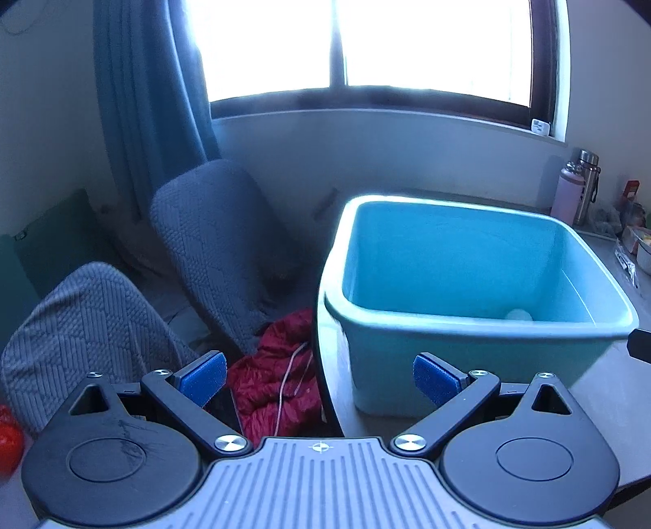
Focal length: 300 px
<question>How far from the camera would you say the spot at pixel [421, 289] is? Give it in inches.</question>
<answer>17 inches.</answer>
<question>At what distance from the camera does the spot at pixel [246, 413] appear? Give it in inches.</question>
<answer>24 inches.</answer>
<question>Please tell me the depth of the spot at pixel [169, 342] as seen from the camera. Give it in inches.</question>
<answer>24 inches.</answer>
